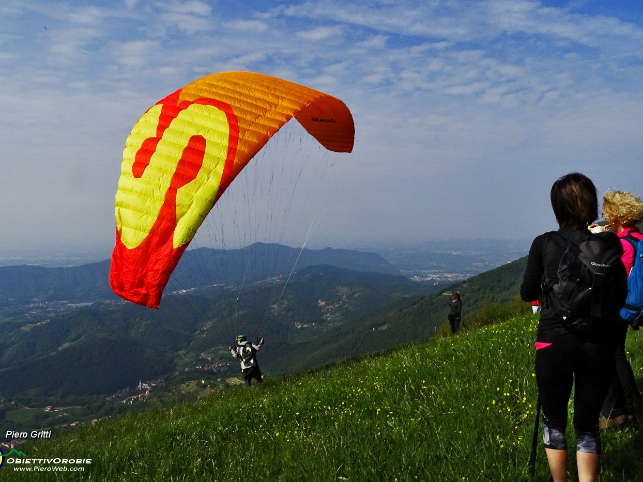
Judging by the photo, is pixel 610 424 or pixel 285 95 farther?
pixel 285 95

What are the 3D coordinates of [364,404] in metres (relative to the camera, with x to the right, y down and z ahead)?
(0.63, 2.42, 6.12)

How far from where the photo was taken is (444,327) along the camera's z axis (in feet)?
77.1

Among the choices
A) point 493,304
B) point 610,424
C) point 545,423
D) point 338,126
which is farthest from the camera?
point 493,304

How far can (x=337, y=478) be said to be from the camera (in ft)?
14.0

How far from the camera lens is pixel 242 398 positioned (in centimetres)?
942

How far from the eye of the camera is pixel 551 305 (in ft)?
10.0

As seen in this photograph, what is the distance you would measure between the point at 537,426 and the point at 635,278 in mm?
1564

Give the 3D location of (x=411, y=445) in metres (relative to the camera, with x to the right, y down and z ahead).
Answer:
(0.97, 2.22, 4.50)

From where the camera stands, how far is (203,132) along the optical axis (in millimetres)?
9043

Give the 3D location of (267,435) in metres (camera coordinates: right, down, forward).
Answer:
(-0.79, 2.84, 6.06)

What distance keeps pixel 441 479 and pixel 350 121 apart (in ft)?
36.4

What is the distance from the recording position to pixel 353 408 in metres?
6.09

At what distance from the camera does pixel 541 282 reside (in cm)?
318

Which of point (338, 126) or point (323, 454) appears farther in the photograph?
point (338, 126)

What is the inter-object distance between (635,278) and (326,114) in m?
10.4

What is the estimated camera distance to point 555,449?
10.1ft

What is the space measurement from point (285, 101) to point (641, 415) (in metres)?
8.41

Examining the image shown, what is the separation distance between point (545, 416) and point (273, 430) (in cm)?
427

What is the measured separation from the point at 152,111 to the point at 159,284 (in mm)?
4424

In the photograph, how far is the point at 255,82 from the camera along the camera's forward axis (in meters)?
10.2

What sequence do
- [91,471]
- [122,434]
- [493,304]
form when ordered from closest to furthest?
[91,471] → [122,434] → [493,304]

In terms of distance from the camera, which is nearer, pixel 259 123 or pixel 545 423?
pixel 545 423
